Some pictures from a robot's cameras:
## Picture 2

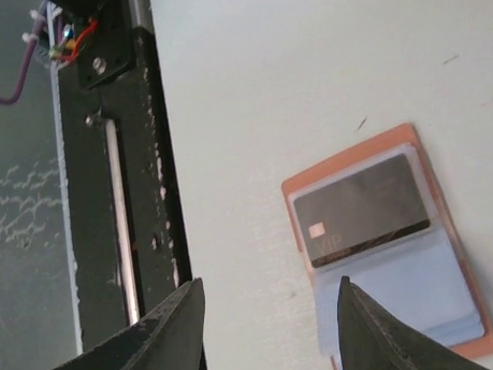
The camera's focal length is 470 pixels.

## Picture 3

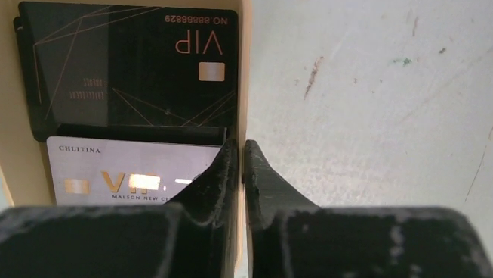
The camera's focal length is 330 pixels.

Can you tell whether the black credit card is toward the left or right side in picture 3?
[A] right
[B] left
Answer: B
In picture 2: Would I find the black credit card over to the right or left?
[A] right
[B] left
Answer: A
